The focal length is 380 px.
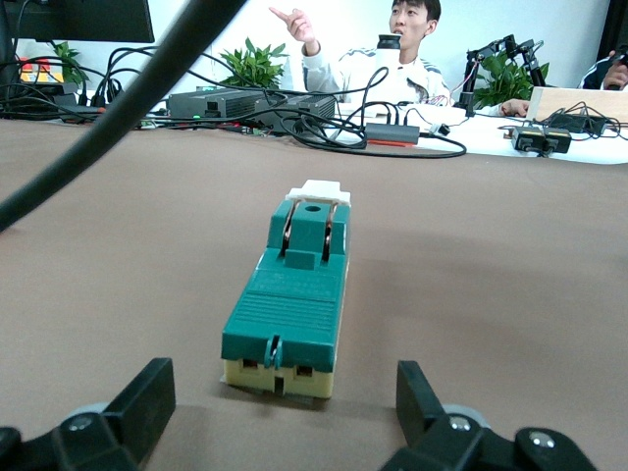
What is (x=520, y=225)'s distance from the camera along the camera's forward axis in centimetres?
33.4

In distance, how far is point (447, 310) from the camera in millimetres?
213

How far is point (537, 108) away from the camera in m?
1.131

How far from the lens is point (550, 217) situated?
0.356 metres

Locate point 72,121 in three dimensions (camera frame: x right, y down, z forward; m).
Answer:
(-0.466, -0.227, 0.718)

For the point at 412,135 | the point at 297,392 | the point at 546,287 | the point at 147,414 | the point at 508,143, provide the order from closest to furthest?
1. the point at 147,414
2. the point at 297,392
3. the point at 546,287
4. the point at 412,135
5. the point at 508,143

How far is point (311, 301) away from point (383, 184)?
0.943ft

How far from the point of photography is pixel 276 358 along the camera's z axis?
142 millimetres

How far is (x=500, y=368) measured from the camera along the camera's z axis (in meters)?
0.173

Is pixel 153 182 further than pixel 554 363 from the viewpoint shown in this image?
Yes

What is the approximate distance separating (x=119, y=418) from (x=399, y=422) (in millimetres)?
97

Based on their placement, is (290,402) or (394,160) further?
(394,160)

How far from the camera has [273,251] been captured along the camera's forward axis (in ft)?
0.663

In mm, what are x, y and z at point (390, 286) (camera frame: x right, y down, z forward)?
(45, 28, 234)

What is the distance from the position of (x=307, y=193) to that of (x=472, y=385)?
135 mm

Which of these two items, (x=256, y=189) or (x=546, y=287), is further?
(x=256, y=189)

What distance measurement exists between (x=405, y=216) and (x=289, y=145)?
305 millimetres

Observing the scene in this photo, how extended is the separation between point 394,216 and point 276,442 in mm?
240

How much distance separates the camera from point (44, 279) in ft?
0.740

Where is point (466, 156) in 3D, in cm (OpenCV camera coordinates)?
(22.7, -12.7, 57.5)

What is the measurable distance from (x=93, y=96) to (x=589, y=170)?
92.5 centimetres

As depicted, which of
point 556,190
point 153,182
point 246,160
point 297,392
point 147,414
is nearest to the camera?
point 147,414

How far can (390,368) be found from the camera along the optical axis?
0.171m
